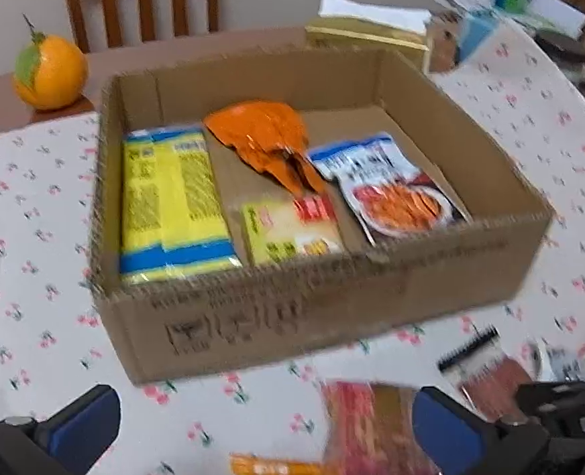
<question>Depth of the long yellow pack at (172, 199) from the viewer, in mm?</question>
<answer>roughly 319 millimeters</answer>
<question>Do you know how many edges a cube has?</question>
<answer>Twelve edges.</answer>
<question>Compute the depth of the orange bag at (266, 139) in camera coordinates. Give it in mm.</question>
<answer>roughly 371 millimeters</answer>
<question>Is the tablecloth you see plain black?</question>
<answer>No, it's white with a flower pattern.</answer>
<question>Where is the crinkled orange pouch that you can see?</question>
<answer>It is inside the open cardboard box, next to the white, blue and red pack.</answer>
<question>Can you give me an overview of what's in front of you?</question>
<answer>An open cardboard box holding several colourful packs sits on a table covered with a white flowery cloth. More packets lie in front of it and to its right, and a round orange fruit is behind it on the left. The tips of my dark blue gripper show at the bottom of the view.</answer>
